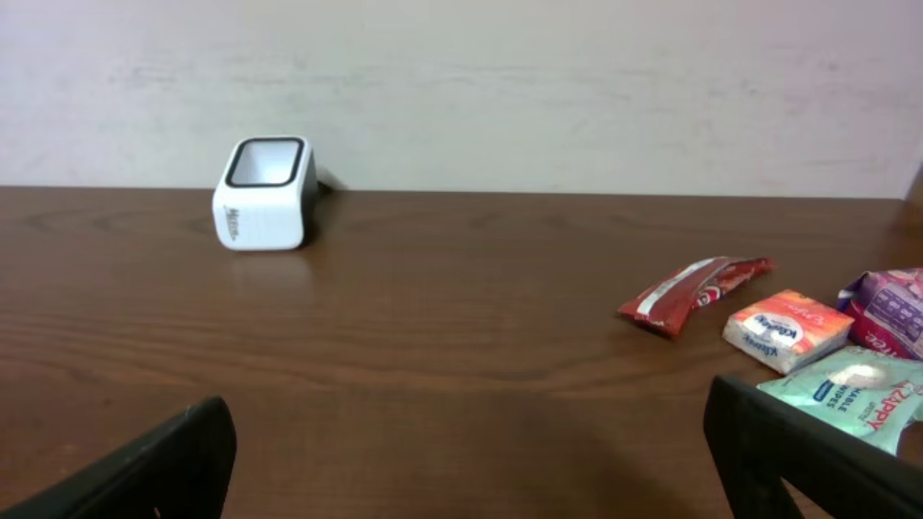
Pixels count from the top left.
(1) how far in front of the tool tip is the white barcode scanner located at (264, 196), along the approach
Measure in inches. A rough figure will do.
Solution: roughly 14 in
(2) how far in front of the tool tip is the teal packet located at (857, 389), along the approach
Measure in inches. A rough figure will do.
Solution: roughly 6 in
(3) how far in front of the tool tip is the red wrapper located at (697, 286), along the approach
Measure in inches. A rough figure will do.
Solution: roughly 11 in
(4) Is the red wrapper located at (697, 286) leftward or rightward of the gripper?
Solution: right
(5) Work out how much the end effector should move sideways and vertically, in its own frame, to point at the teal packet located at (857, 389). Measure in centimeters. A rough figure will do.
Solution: right: 24 cm, down: 11 cm
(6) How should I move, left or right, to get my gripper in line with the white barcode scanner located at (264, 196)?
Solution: left
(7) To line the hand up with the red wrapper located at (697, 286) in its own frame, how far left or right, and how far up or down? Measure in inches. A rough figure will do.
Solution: right: 8 in, down: 4 in
